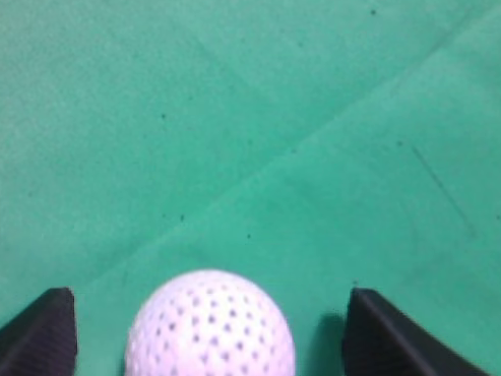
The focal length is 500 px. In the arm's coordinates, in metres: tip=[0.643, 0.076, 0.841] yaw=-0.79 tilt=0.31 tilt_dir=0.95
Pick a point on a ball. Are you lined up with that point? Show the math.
Ball: pixel (209, 352)
Spot straight below the gripper: (213, 327)
Error right in the picture ≈ 0.000 m
Error up in the picture ≈ 0.000 m
Picture right, in the arm's axes = (cos(yaw), sin(yaw)) = (cos(-0.79), sin(-0.79)) = (0.704, -0.710)
Picture up, in the arm's axes = (-sin(yaw), cos(yaw)) = (0.710, 0.704)
Move = error right × picture right + error up × picture up = 0.000 × (0.704, -0.710) + 0.000 × (0.710, 0.704) = (0.000, 0.000) m
Target = tip + move = (0.643, 0.076) + (0.000, 0.000) = (0.643, 0.076) m
Length of the move = √(0.000² + 0.000²) = 0.000 m
Lined up (within 0.02 m)? 0.000 < 0.02, so yes
